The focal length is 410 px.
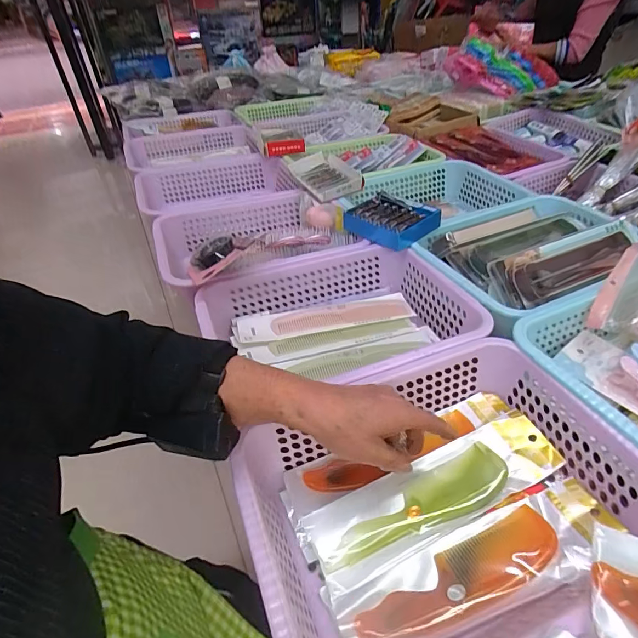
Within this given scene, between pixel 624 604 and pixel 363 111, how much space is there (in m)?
1.28

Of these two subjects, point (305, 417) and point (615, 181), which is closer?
point (305, 417)

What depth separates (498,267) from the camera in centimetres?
56.2

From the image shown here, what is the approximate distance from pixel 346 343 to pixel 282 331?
9.5 centimetres

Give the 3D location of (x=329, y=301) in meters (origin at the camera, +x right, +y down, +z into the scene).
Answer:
(0.017, -0.028, 0.661)

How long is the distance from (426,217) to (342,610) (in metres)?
0.54

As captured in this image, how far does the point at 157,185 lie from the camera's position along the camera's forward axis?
956 millimetres

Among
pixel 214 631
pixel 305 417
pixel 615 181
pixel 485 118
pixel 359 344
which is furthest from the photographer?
pixel 485 118

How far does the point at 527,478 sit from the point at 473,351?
14.0 cm

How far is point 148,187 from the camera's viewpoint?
3.123 ft

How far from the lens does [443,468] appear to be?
1.388 ft

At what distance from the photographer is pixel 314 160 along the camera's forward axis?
0.90 meters

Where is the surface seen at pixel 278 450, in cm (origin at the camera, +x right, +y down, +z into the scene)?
(-4.2, 13.8, 42.5)

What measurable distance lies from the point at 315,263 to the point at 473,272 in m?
0.24

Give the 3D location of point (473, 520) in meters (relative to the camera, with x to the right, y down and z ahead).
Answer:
(0.148, 0.193, 0.389)

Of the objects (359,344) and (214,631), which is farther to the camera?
(359,344)

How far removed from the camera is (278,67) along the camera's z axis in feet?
5.71

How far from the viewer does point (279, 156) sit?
1.01 metres

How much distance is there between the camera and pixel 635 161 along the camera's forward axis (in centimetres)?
82.3

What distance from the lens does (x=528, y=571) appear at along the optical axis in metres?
0.35

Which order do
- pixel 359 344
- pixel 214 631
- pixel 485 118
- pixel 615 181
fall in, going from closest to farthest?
1. pixel 214 631
2. pixel 359 344
3. pixel 615 181
4. pixel 485 118

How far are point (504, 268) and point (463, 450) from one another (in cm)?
26.0

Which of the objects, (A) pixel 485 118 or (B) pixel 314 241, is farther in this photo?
(A) pixel 485 118
